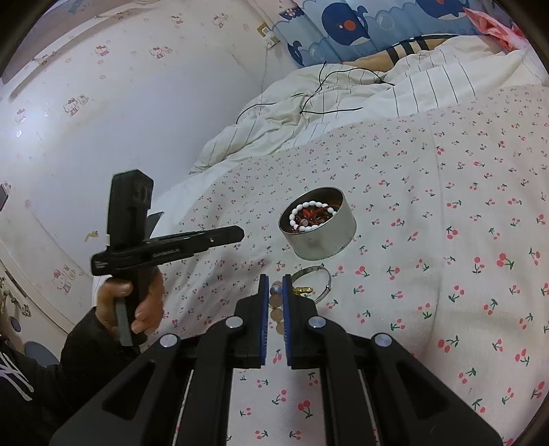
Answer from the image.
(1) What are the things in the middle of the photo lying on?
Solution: A pale floral bedsheet
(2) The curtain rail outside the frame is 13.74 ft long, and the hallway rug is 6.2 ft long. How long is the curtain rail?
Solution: 13.74 ft
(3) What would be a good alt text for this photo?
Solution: A gripper's two dark fingers reach toward beaded jewellery and a round metal container on a floral bedsheet, with a hand holding a black device at the left.
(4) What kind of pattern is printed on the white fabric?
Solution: Small scattered flowers and leaves
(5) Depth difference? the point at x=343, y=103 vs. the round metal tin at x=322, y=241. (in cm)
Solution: 33.7 centimeters.
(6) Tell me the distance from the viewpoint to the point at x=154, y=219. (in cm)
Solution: 56.8 centimeters.
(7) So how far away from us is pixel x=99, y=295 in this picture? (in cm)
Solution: 17.7 centimeters.
